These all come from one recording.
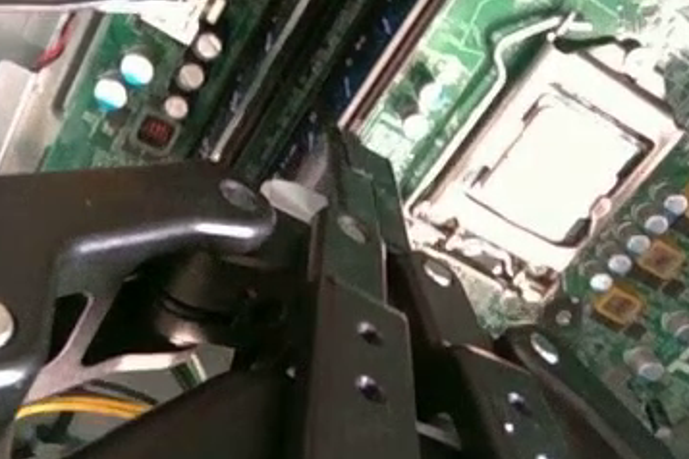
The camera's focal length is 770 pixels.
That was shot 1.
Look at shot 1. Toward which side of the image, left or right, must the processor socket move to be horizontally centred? left
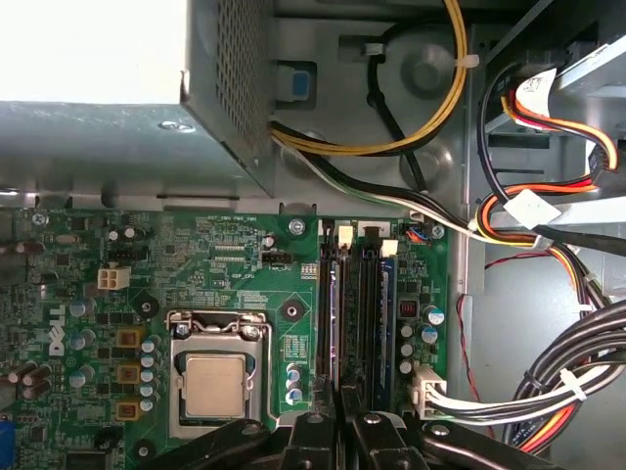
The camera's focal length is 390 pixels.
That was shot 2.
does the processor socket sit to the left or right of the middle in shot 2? left
